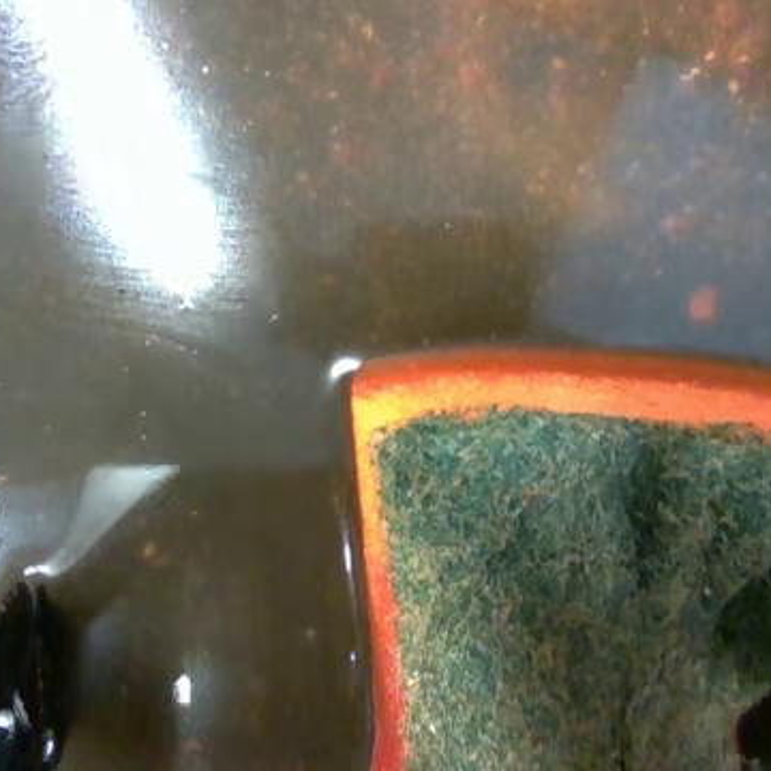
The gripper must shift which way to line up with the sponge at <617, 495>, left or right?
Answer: Right
